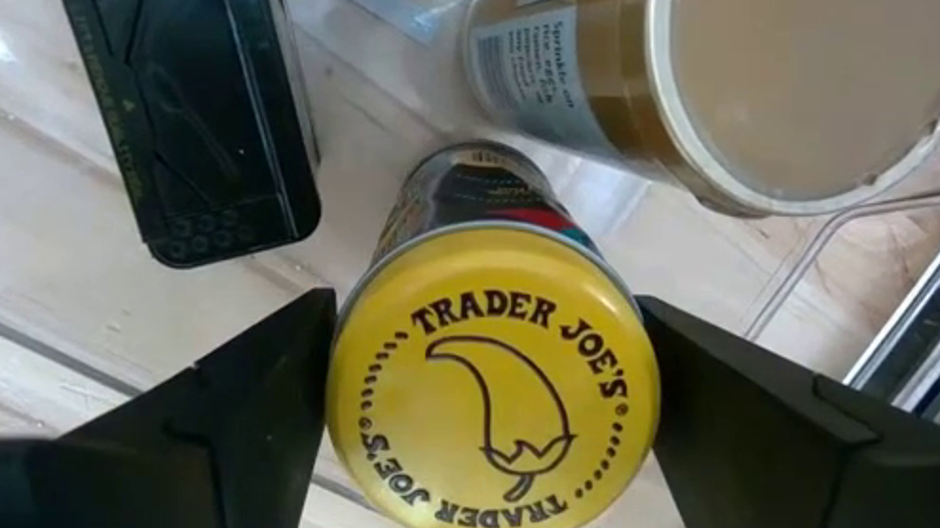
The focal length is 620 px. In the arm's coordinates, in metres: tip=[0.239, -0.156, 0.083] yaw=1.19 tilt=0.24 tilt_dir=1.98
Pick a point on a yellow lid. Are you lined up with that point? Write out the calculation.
Yellow lid: pixel (494, 392)
Where the gripper would land: (485, 316)
Gap right in the image ≈ -0.005 m
Gap up in the image ≈ -0.002 m
Image right, in the arm's axes = (cos(yaw), sin(yaw)) = (cos(1.19), sin(1.19)) = (0.372, 0.928)
Image up, in the arm's axes = (-sin(yaw), cos(yaw)) = (-0.928, 0.372)
Move = gap right * image right + gap up * image up = -0.005 * (0.372, 0.928) + (-0.002) * (-0.928, 0.372) = (0.000, -0.005) m
New position = tip + move = (0.239, -0.156) + (0.000, -0.005) = (0.239, -0.161) m
Distance to move = sqrt(0.000^2 + (-0.005)^2) = 0.005 m
Lined up (within 0.02 m)? 0.005 < 0.02, so yes
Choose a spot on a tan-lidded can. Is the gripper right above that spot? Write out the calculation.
Tan-lidded can: pixel (806, 23)
Where the gripper would land: (485, 316)
Gap right in the image ≈ 0.041 m
Gap up in the image ≈ 0.049 m
Image right, in the arm's axes = (cos(yaw), sin(yaw)) = (cos(1.19), sin(1.19)) = (0.372, 0.928)
Image up, in the arm's axes = (-sin(yaw), cos(yaw)) = (-0.928, 0.372)
Move = gap right * image right + gap up * image up = 0.041 * (0.372, 0.928) + 0.049 * (-0.928, 0.372) = (-0.030, 0.056) m
New position = tip + move = (0.239, -0.156) + (-0.030, 0.056) = (0.209, -0.100) m
Distance to move = sqrt((-0.030)^2 + 0.056^2) = 0.064 m
Lined up (within 0.02 m)? 0.064 >= 0.02, so no
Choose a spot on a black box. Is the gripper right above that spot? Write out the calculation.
Black box: pixel (188, 86)
Where the gripper would land: (485, 316)
Gap right in the image ≈ -0.048 m
Gap up in the image ≈ 0.040 m
Image right, in the arm's axes = (cos(yaw), sin(yaw)) = (cos(1.19), sin(1.19)) = (0.372, 0.928)
Image up, in the arm's axes = (-sin(yaw), cos(yaw)) = (-0.928, 0.372)
Move = gap right * image right + gap up * image up = -0.048 * (0.372, 0.928) + 0.040 * (-0.928, 0.372) = (-0.055, -0.030) m
New position = tip + move = (0.239, -0.156) + (-0.055, -0.030) = (0.184, -0.186) m
Distance to move = sqrt((-0.055)^2 + (-0.030)^2) = 0.063 m
Lined up (within 0.02 m)? 0.063 >= 0.02, so no
